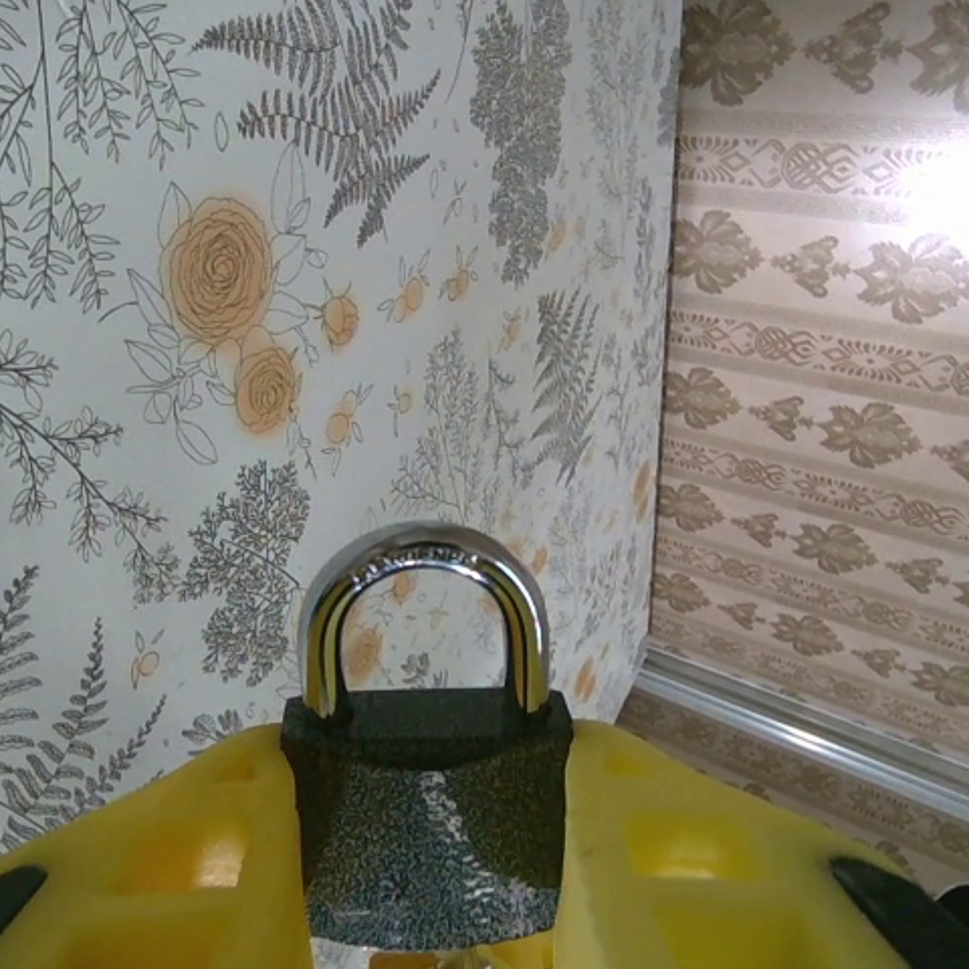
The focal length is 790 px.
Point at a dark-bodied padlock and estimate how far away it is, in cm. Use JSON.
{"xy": [426, 788], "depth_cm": 8.5}
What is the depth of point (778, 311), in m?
0.588
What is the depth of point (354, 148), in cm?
24.9
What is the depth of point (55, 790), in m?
0.218
